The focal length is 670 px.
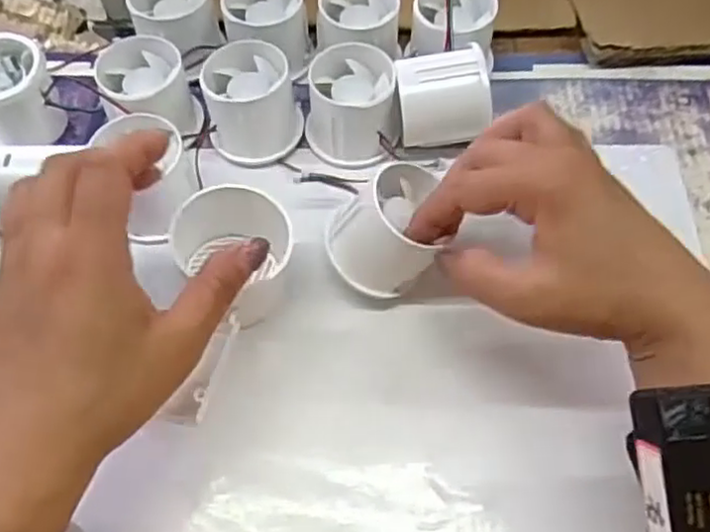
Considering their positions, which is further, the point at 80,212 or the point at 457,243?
the point at 457,243

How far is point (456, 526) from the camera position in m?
0.318

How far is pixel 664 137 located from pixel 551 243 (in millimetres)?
195

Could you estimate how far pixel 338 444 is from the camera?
33.5 cm

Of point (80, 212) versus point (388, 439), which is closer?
point (80, 212)

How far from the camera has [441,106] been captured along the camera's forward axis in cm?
38.5

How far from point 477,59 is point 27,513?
309 mm

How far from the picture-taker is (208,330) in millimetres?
276

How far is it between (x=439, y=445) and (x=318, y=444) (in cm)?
6.0

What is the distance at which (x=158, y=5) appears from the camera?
0.432 m

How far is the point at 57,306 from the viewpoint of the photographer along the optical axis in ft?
0.805

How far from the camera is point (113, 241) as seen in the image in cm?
25.9

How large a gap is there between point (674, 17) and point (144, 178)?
0.371 m

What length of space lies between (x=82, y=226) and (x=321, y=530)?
174 mm

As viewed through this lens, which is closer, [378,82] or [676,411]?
[676,411]

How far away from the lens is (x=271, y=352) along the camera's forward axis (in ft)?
1.143

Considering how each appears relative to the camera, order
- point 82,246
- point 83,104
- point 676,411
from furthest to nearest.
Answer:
1. point 83,104
2. point 82,246
3. point 676,411

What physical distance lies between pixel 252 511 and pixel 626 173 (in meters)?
0.287

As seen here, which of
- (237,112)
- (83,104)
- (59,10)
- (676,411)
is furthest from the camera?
(59,10)

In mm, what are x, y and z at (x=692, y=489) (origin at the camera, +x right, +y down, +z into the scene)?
(111, 74, 225)

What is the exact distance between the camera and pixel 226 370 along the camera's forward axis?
1.128 feet

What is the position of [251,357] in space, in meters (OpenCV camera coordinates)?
(-0.054, 0.047, 0.347)

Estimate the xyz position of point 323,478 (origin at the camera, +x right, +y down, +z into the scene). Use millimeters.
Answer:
(-15, 103, 327)
